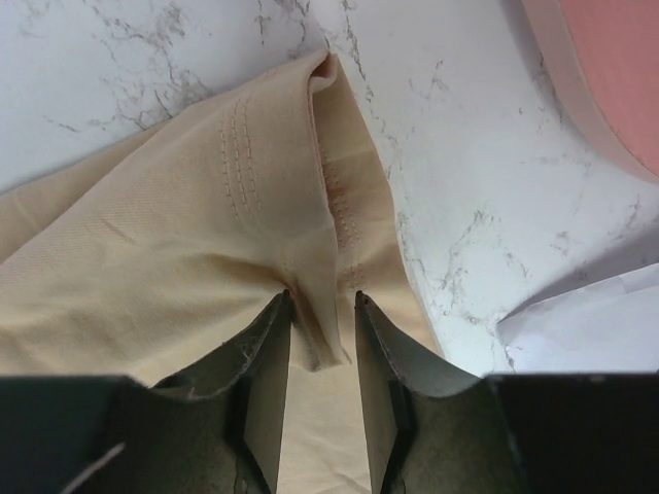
Prompt: For my depth test, please say which of the spot at (311, 327) and the spot at (253, 373) is the farther object. Reply in plain English.
Response: I'd go with the spot at (311, 327).

Prompt: Camera-to-spot at (400, 175) range, in centimetres? Reply in plain English.
Response: Roughly 15.0 centimeters from the viewpoint.

Prompt: Camera-to-spot at (522, 204) range, in centimetres? Reply in plain English.
Response: Maybe 15.9 centimeters.

Prompt: Tell me whether the spot at (581, 128) is closer to the camera than the spot at (220, 349). Write 1 for yes and 0 for no.
Response: 0

Prompt: Estimate depth: the spot at (35, 21). Measure in centimetres. Reply in plain English.
Response: Maybe 12.1 centimeters.

